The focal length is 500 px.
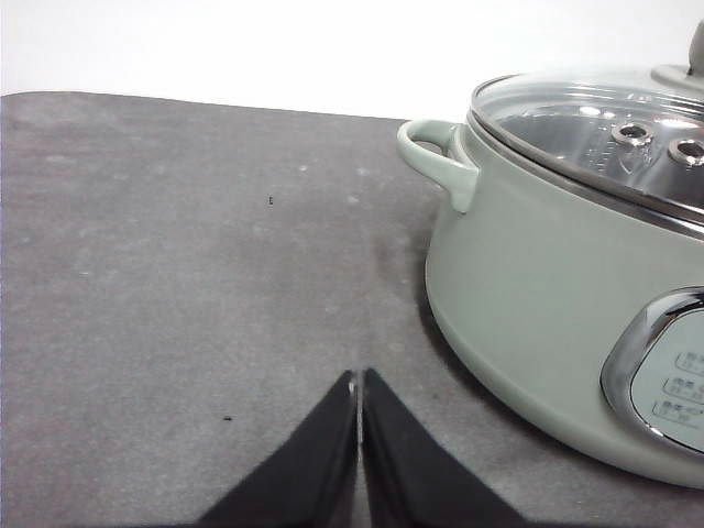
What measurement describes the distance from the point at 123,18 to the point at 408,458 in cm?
70.9

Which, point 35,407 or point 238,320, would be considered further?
point 238,320

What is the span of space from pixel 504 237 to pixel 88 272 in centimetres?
27.8

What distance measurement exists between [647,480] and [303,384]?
181mm

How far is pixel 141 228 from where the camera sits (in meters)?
0.397

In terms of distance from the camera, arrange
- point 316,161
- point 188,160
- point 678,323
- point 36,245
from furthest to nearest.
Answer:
point 316,161 > point 188,160 > point 36,245 > point 678,323

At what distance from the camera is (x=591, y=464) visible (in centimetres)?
25.2

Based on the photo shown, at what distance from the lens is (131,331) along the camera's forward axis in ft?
0.980

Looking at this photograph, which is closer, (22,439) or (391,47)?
(22,439)

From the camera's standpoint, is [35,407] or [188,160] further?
[188,160]

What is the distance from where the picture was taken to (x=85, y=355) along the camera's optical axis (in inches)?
10.99

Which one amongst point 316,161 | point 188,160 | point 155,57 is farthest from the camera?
point 155,57

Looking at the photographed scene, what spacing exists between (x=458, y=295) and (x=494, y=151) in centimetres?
7.8

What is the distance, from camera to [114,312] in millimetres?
310

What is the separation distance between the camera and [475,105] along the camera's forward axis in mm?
269

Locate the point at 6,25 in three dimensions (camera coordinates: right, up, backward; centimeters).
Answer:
(-43.9, 29.0, -60.4)

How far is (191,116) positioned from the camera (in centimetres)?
63.5

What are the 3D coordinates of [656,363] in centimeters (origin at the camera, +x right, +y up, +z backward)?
(11.0, -3.8, -19.0)

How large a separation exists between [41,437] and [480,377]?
21.6 cm

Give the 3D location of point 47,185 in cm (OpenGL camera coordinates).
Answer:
(-27.9, 6.8, -44.0)

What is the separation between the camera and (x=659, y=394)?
194mm

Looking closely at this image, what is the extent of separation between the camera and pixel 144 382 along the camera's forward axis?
0.268 m

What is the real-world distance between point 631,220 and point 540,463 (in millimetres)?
134
